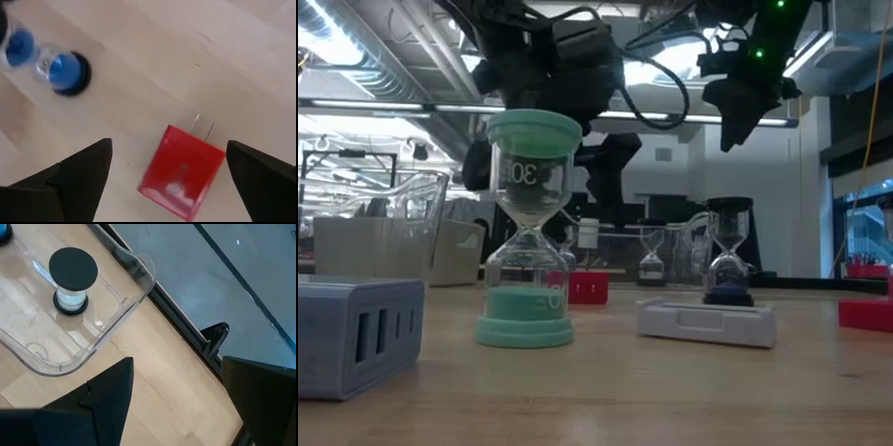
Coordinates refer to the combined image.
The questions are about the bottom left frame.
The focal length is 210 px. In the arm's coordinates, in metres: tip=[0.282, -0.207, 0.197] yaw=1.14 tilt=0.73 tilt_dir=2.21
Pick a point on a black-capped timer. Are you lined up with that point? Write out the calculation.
Black-capped timer: at (74, 278)
Where the gripper would land if lowered straight down: (110, 379)
Gap right in the image ≈ -0.060 m
Gap up in the image ≈ 0.096 m
Image right, in the arm's axes = (cos(yaw), sin(yaw)) = (cos(1.14), sin(1.14)) = (0.418, 0.909)
Image up, in the arm's axes = (-sin(yaw), cos(yaw)) = (-0.909, 0.418)
Move = gap right × image right + gap up × image up = -0.060 × (0.418, 0.909) + 0.096 × (-0.909, 0.418) = (-0.112, -0.014) m
Goal = tip + move = (0.282, -0.207) + (-0.112, -0.014) = (0.170, -0.221) m
Length of the move = √((-0.112)² + (-0.014)²) = 0.113 m
Lined up (within 0.02 m)? 0.113 ≥ 0.02, so no
